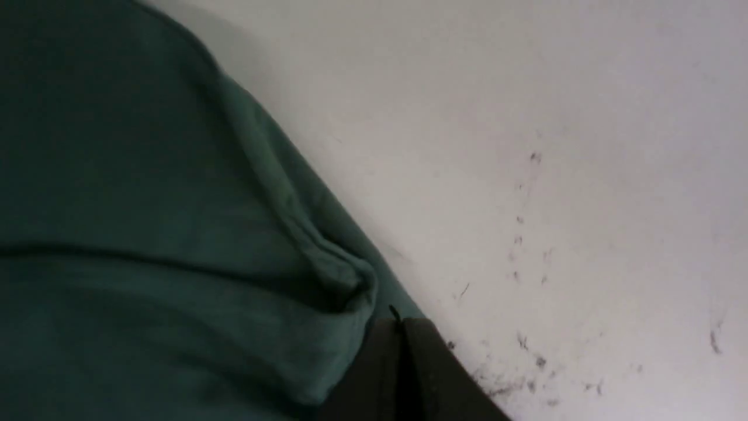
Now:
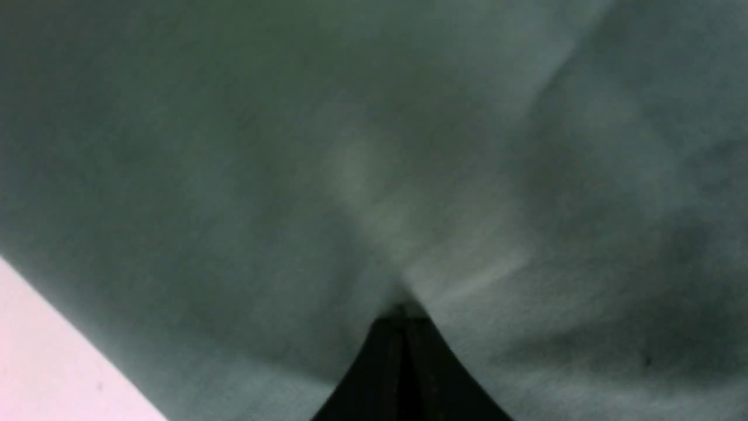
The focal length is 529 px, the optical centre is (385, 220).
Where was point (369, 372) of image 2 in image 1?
on the gripper
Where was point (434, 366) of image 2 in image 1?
on the gripper
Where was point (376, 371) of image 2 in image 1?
on the gripper
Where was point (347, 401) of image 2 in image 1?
on the gripper
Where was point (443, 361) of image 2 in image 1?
on the gripper
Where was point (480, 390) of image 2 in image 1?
on the gripper
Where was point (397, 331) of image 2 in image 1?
on the gripper
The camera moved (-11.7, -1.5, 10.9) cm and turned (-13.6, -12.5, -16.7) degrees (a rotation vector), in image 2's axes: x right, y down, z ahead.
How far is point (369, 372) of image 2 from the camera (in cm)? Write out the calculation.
Match in image 1: it moves with the camera, so can't triangulate
Depth by eye ~ 9.0 cm
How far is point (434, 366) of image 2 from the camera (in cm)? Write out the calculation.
Match in image 1: it moves with the camera, so can't triangulate
Depth by eye ~ 9.1 cm
